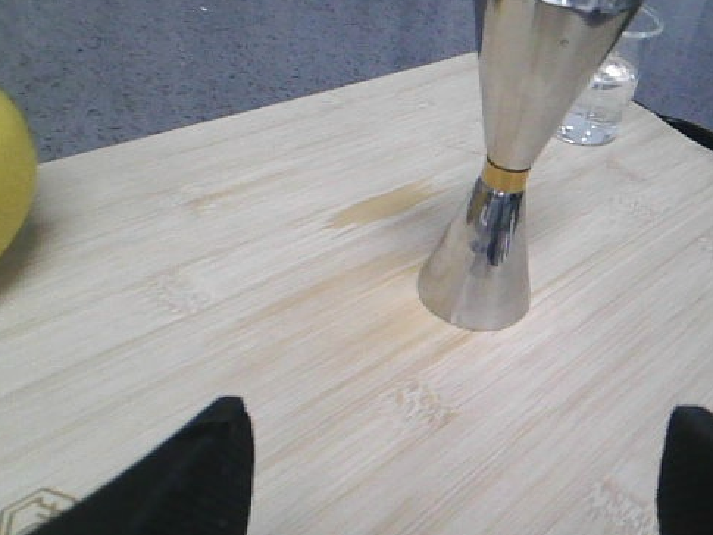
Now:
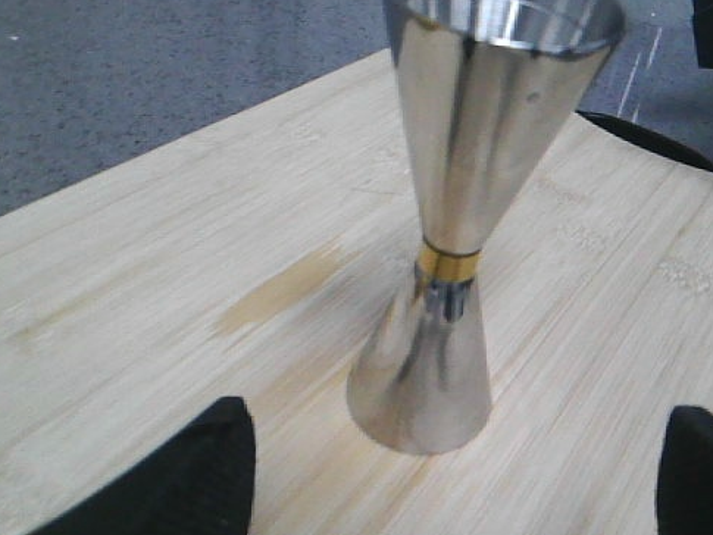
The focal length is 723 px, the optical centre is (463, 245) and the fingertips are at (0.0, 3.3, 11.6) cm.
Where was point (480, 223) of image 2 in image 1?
[528, 144]
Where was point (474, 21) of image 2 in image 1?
out of view
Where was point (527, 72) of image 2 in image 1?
[562, 23]
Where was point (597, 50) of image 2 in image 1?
[619, 13]
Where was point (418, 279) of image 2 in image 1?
[479, 189]
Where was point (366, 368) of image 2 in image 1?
[434, 259]
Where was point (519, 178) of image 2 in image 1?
[556, 107]
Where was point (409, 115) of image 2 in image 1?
[483, 58]
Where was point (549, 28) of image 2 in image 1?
[590, 2]
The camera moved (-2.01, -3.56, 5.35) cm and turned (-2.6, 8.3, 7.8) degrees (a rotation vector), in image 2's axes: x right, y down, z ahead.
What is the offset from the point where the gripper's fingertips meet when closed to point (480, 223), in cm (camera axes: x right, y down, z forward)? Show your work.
Same point in image 1: (528, 144)
Lens distortion: small
Corrected for the turn = (528, 144) rotated by (2.6, -8.3, -7.8) degrees = (407, 110)
Shift in y = 110 - 223 = -113 px
Pixels from centre = 110 - 245 = -135 px
Depth = (focal length * move down - pixels from centre * move ahead) / shift = (723 * (-3.56) - (-135) * 5.35) / (-113) = (-2573.88 - (-722.25)) / (-113) = -1851.63 / (-113) = 16.4 cm
Right of the camera = (x - centre x) * depth / focal length = (480 - 463) * 16.4 / 723 = 0.4 cm
Down from the camera = (y - centre y) * depth / focal length = (223 - 245) * 16.4 / 723 = -0.5 cm
From the fingertips = (right, down, depth) - fingertips = (0.4, -0.5, 16.4) - (0.0, 3.3, 11.6) = (0.4, -3.8, 4.8) cm
Between the fingers? no
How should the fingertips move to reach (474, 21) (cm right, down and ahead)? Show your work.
Same point in image 1: out of view, so can't triangulate
Estimated depth ≈ 15.0 cm
Right of the camera = (x - centre x) * depth / focal length = (474 - 463) * 15.0 / 723 = 0.2 cm
Down from the camera = (y - centre y) * depth / focal length = (21 - 245) * 15.0 / 723 = -4.6 cm
From the fingertips = (right, down, depth) - fingertips = (0.2, -4.6, 15.0) - (0.0, 3.3, 11.6) = (0.2, -7.9, 3.4) cm
Between the fingers? no
